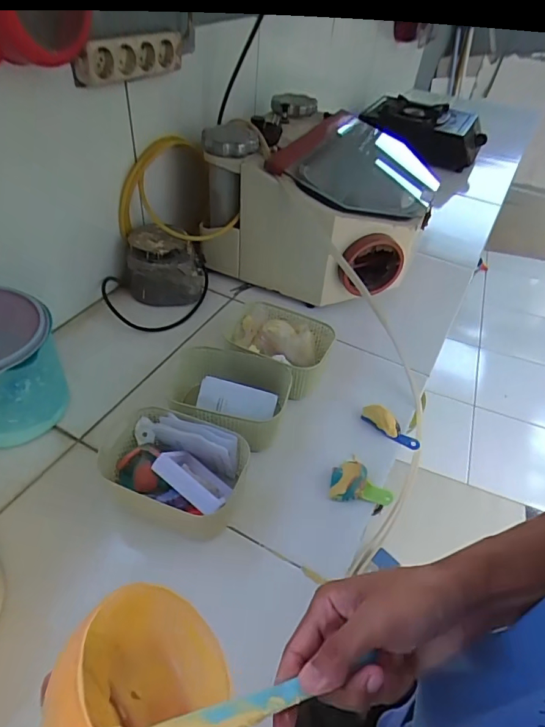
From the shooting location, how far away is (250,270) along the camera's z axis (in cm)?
85.6

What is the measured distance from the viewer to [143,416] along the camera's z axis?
0.59m

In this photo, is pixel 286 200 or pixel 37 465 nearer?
pixel 37 465

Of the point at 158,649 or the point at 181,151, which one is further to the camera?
the point at 181,151

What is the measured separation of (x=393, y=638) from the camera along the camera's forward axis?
0.887 feet

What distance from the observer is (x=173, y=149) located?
0.82m

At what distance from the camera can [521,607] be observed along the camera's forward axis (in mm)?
307

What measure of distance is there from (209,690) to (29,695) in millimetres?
217

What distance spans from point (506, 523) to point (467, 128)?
1281 millimetres

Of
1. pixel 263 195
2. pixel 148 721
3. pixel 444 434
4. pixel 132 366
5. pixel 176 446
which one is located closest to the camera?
pixel 148 721

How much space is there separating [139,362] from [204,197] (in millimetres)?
350

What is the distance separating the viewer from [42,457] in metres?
0.63

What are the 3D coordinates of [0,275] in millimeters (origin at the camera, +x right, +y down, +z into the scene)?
(-594, -193, 991)

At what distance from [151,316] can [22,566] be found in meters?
0.45

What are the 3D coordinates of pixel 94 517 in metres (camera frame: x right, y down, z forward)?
(-0.242, 0.209, 0.614)

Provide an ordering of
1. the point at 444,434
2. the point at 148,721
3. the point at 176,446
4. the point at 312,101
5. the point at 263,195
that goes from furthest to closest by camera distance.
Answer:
the point at 444,434 → the point at 312,101 → the point at 263,195 → the point at 176,446 → the point at 148,721

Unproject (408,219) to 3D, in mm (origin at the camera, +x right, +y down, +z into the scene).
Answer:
(240, -254, 799)

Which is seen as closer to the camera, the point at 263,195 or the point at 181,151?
the point at 263,195

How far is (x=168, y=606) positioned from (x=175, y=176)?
76.2cm

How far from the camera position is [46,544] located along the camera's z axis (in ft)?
1.92

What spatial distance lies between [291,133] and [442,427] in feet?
4.45

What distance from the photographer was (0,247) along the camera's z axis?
3.106ft

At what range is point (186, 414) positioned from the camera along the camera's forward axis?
575 millimetres
